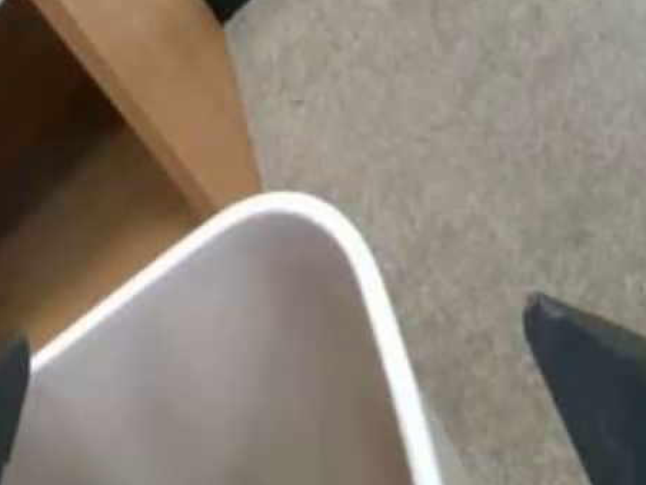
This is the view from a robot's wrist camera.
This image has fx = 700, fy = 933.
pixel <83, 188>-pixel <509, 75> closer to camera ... pixel <509, 75>
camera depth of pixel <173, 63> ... 55.1 cm
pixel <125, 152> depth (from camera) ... 65.5 cm
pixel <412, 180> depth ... 56.8 cm
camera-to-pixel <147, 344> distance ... 24.0 cm
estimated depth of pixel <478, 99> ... 57.3 cm
